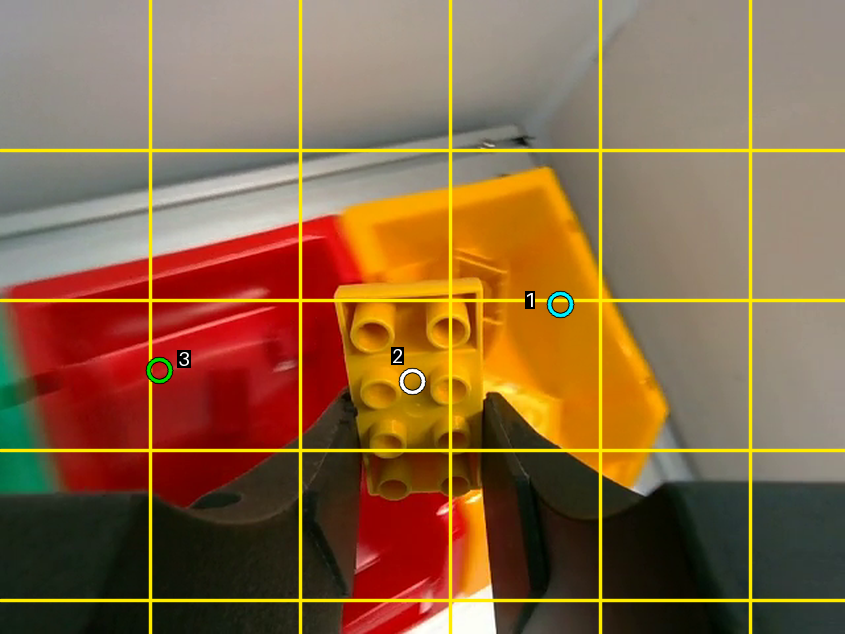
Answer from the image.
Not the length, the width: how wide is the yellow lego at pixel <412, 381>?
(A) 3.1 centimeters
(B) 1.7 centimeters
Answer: A
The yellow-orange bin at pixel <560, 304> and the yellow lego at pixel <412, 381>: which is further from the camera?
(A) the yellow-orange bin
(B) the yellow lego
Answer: A
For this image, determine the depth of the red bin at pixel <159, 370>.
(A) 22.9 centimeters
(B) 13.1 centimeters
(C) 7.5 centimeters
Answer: A
